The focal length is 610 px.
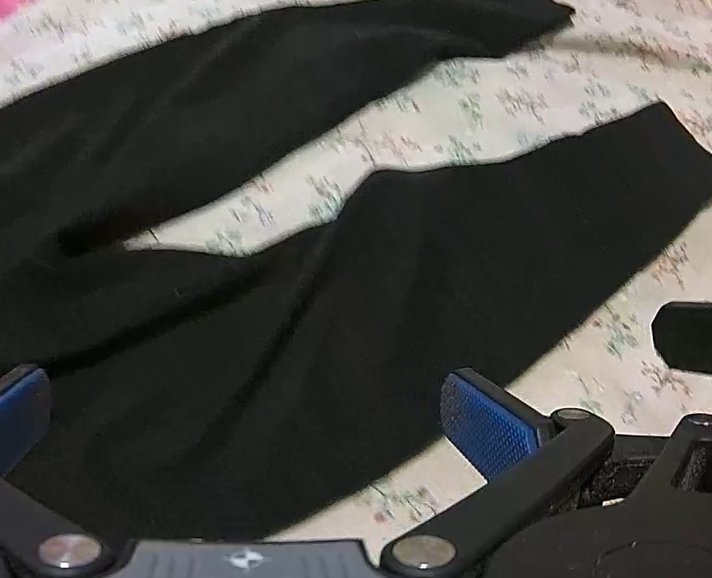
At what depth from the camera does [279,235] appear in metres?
0.441

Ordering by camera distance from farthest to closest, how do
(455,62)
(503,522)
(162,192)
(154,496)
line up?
1. (455,62)
2. (162,192)
3. (154,496)
4. (503,522)

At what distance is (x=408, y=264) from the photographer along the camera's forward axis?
408 millimetres

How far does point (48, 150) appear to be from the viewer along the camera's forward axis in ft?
1.524

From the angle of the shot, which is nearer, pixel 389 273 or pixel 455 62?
pixel 389 273

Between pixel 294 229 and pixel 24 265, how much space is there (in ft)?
0.639

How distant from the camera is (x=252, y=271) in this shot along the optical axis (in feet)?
1.293

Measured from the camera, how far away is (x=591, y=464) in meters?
0.090

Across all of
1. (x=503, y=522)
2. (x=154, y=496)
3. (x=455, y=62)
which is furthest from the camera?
(x=455, y=62)

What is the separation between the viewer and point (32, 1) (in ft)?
1.868

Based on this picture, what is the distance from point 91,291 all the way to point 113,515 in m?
0.152

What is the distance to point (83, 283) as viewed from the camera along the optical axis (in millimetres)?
380

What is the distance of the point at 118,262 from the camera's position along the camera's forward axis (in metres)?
0.394

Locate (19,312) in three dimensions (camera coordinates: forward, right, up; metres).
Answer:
(0.362, -0.225, -0.020)

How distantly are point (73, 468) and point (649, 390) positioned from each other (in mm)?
377

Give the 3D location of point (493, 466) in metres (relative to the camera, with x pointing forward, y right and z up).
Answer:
(0.123, 0.030, -0.038)

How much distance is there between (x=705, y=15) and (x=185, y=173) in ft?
2.322

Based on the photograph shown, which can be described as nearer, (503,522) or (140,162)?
(503,522)

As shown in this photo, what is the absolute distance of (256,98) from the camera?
501mm

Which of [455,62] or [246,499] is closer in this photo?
[246,499]

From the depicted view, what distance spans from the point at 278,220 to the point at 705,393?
34.6 cm

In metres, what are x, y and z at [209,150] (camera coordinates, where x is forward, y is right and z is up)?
(0.462, -0.115, 0.110)

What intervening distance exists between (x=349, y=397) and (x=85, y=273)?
0.197 metres
